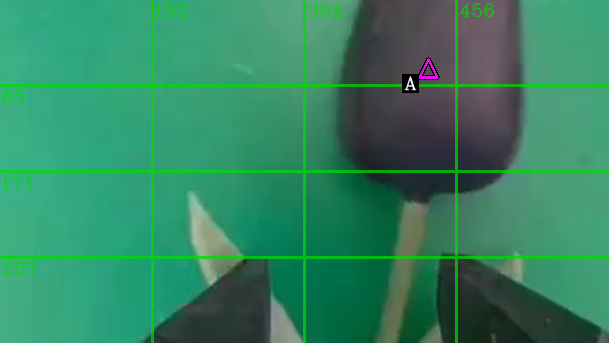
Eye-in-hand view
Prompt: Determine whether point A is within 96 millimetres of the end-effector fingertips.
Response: yes

